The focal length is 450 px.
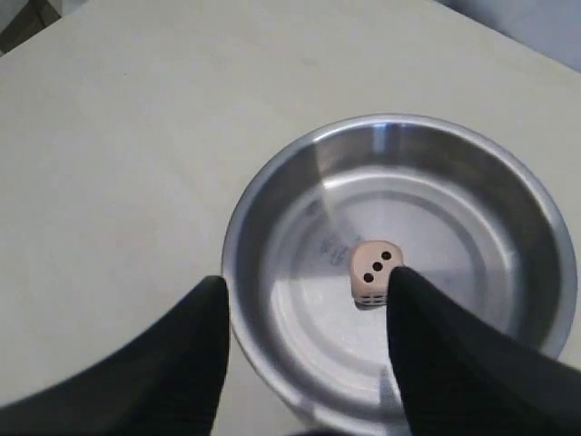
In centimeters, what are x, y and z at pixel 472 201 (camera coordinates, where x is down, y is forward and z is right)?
(0.1, 28.4, 11.5)

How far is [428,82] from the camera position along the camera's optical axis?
35.1 cm

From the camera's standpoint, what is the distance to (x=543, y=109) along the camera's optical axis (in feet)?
1.06

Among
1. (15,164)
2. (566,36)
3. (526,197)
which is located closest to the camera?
(526,197)

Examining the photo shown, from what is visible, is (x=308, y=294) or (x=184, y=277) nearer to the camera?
(x=308, y=294)

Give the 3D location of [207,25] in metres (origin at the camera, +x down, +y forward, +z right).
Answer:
(-0.164, 0.423, -0.077)

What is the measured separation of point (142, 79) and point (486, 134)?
11.35 inches

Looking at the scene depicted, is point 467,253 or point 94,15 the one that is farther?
point 94,15

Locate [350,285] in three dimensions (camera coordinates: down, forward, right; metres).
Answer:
(0.049, 0.255, 0.035)

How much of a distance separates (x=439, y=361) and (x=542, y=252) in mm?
188

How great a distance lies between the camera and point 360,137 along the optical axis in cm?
29.1

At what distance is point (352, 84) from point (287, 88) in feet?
0.17

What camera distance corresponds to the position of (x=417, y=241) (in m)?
0.28

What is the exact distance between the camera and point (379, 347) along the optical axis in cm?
25.6

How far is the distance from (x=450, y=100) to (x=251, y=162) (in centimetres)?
15.7

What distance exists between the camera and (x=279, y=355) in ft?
0.82

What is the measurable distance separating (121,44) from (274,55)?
153 mm

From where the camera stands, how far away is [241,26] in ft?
1.36

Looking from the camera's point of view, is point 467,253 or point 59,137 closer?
point 467,253

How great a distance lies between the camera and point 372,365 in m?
0.25

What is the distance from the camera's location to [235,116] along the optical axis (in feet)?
1.19

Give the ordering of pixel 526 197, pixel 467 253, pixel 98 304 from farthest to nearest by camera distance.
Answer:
pixel 98 304 > pixel 467 253 > pixel 526 197

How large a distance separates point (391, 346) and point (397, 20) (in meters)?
0.34
